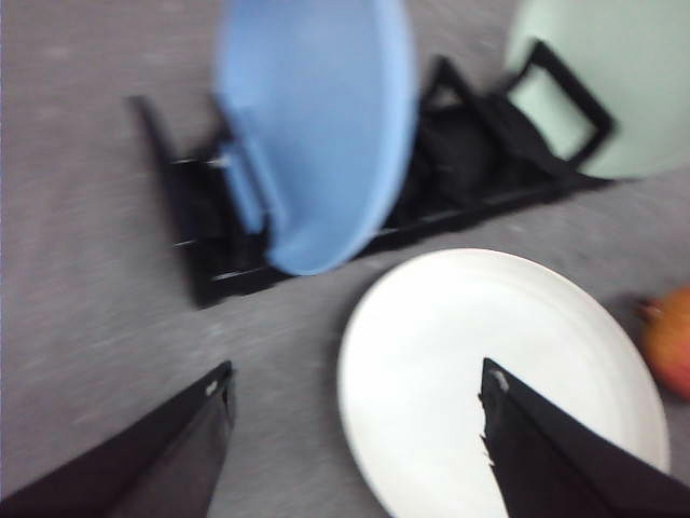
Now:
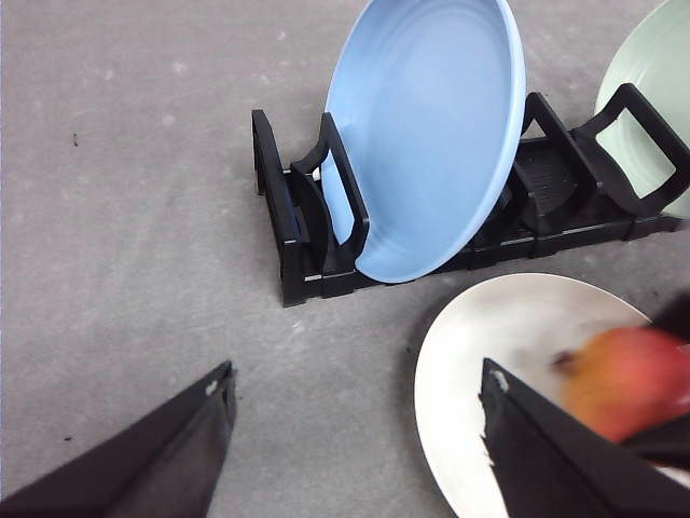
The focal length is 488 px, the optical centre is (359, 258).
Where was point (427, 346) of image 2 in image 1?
[356, 336]
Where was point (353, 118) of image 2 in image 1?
[256, 96]
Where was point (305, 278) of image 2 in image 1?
[217, 277]
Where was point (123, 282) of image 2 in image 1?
[11, 302]
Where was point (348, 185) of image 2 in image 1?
[253, 172]
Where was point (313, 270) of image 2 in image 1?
[225, 267]
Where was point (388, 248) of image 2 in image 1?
[302, 238]
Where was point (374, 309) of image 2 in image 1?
[298, 301]
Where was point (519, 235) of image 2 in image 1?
[441, 210]
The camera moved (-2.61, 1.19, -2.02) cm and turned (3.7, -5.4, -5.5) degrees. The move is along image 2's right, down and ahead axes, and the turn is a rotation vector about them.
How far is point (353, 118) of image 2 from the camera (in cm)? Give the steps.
In image 1: (256, 96)
Lens distortion: small
Without the rotation = (256, 96) rotated by (-3.7, 5.4, 5.5) degrees = (319, 126)
Disparity in x = 319 − 353 = -34 px
Pixels from centre = 319 − 359 = -40 px
Depth = (focal length × move right − pixels from centre × move ahead) ÷ disparity = (488 × (-2.61) − (-40) × (-2.02)) ÷ (-34) = (-1273.68 − 80.8) ÷ (-34) = -1354.48 ÷ (-34) = 39.8 cm
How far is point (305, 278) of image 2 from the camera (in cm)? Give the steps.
In image 1: (217, 277)
Lens distortion: small
Without the rotation = (217, 277) rotated by (-3.7, 5.4, 5.5) degrees = (263, 297)
Disparity in x = 263 − 305 = -42 px
Pixels from centre = 263 − 359 = -96 px
Depth = (focal length × move right − pixels from centre × move ahead) ÷ disparity = (488 × (-2.61) − (-96) × (-2.02)) ÷ (-42) = (-1273.68 − 193.92) ÷ (-42) = -1467.6 ÷ (-42) = 34.9 cm
